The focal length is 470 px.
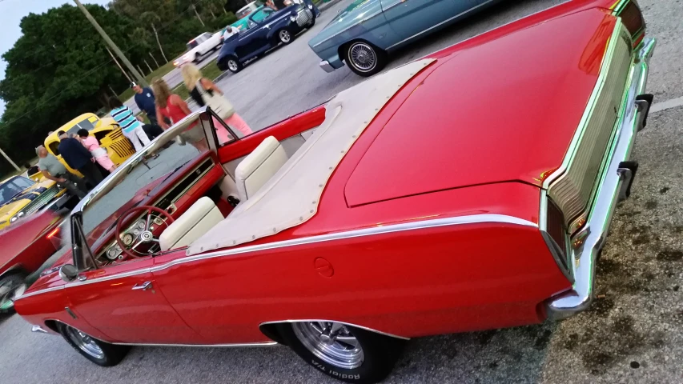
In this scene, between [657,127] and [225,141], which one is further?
[225,141]

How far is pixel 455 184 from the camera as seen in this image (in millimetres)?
1760

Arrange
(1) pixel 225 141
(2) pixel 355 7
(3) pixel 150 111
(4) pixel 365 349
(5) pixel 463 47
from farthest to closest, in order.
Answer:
1. (3) pixel 150 111
2. (2) pixel 355 7
3. (1) pixel 225 141
4. (5) pixel 463 47
5. (4) pixel 365 349

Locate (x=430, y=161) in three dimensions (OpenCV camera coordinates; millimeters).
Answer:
(365, -127, 1939)

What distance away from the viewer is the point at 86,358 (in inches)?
169

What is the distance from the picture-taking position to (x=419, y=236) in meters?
1.74

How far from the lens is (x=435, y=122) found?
7.22ft

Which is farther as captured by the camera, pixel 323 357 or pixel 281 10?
pixel 281 10

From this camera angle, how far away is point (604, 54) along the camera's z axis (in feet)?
7.45

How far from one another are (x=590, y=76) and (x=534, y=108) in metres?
0.38

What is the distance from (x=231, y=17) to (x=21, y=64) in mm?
17337

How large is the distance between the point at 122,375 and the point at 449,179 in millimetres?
3415

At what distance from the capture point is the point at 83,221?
2.98 metres

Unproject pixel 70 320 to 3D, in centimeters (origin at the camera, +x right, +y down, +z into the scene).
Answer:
(-203, 96, 353)

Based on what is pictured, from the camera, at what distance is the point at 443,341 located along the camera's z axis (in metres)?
2.56

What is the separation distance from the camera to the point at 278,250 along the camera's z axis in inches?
82.4

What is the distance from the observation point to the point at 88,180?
808cm

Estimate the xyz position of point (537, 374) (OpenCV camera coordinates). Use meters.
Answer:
(0.88, 0.81, 2.11)

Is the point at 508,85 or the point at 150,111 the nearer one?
the point at 508,85

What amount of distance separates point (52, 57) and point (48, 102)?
4051 mm

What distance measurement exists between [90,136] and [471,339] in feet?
25.4

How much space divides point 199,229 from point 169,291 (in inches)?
15.9

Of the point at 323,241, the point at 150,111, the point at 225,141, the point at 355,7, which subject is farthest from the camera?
the point at 150,111
